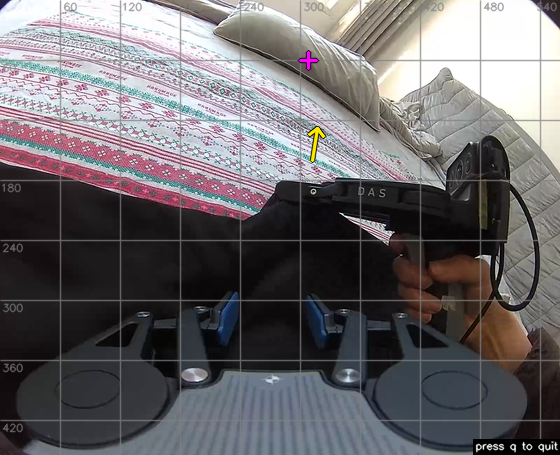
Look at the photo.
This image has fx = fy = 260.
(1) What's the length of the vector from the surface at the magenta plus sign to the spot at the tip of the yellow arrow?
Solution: 415 millimetres
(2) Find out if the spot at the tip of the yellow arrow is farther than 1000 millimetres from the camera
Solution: no
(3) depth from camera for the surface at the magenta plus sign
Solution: 658 millimetres
